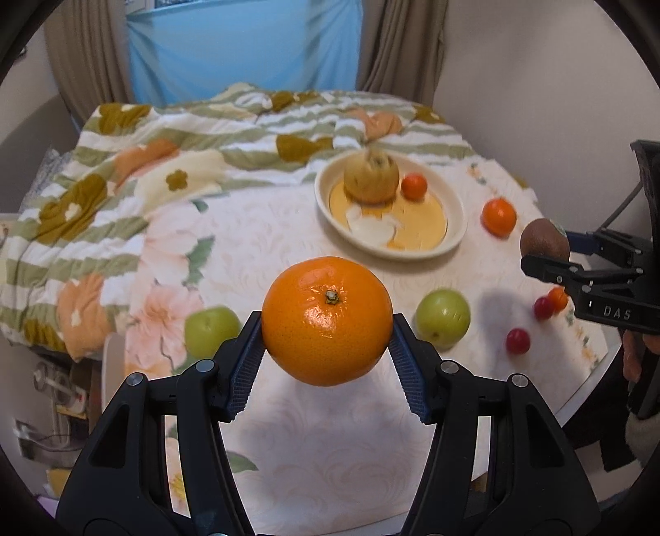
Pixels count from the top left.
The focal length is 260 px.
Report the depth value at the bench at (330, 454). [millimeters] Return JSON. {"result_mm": 161}
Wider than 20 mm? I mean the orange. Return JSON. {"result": true}
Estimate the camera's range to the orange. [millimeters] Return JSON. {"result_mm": 88}
